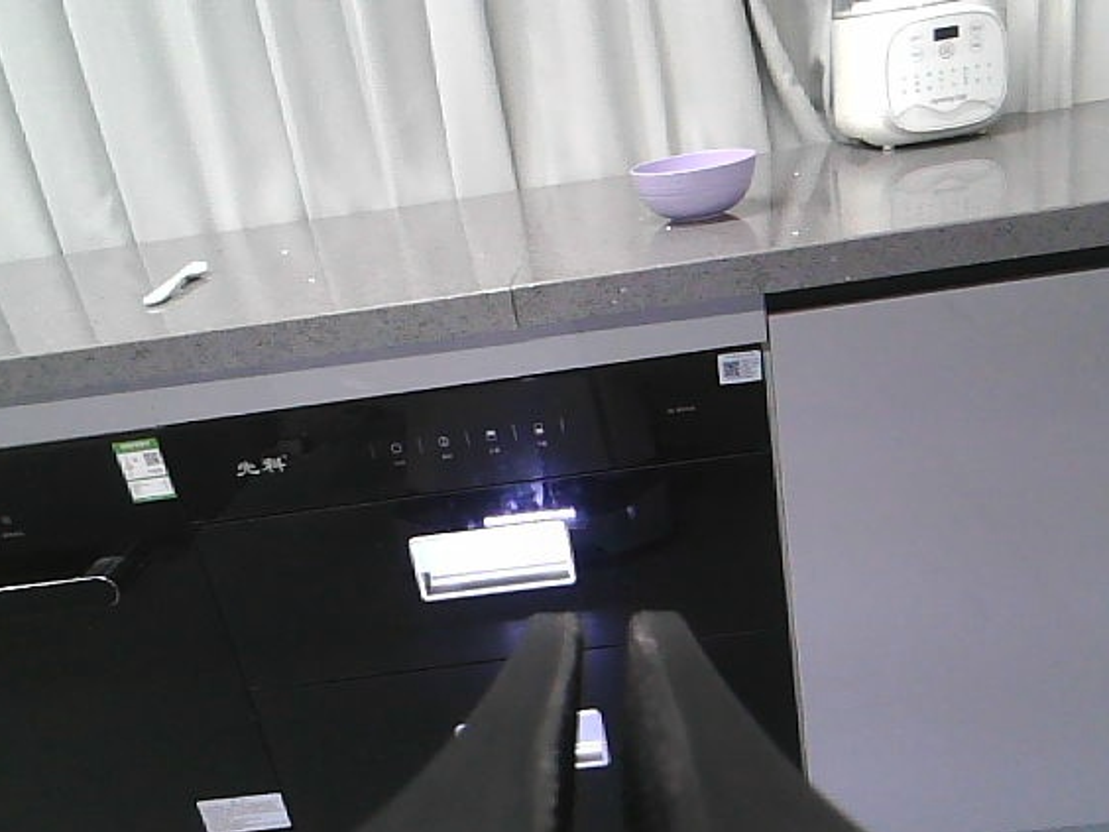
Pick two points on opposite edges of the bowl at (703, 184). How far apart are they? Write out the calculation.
Actual size ≈ 11.5 cm
Opposite edges: (641, 197), (753, 174)
Size in the image = √((753 - 641)² + (197 - 174)²) = 114 px
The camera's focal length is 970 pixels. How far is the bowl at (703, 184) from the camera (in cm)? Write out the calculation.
Distance = focal length · actual size / size in the image = 970 · 11.5 / 114 = 97.9 cm
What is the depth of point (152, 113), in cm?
144.7
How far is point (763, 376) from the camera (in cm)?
92.1
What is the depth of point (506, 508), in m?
0.977
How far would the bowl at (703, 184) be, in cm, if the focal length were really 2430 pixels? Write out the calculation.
Distance = focal length · actual size / size in the image = 2430 · 11.5 / 114 = 245.1 cm
